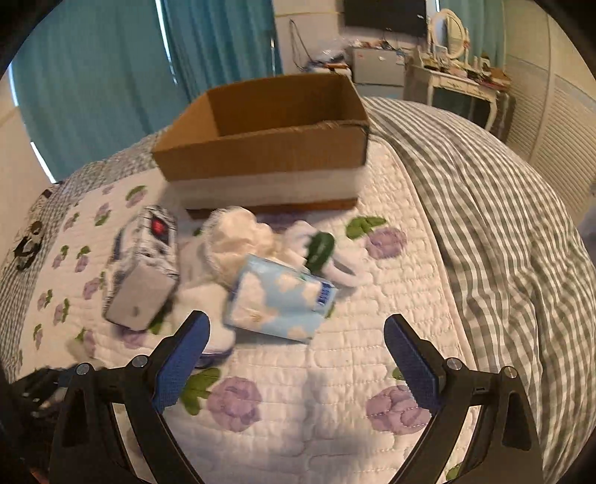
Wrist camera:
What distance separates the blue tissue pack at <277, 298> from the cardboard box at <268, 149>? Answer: 12.5 cm
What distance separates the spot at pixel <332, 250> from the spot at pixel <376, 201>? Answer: 10.6 cm
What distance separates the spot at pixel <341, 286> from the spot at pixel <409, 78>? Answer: 206.1 cm
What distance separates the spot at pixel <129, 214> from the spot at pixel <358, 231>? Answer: 35.9 cm
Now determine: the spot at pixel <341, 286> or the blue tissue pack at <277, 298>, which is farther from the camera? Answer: the spot at pixel <341, 286>
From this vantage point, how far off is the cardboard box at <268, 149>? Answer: 18.6 cm
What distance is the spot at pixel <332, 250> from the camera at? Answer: 20.0 cm
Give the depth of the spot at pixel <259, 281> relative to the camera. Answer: 15.5 cm
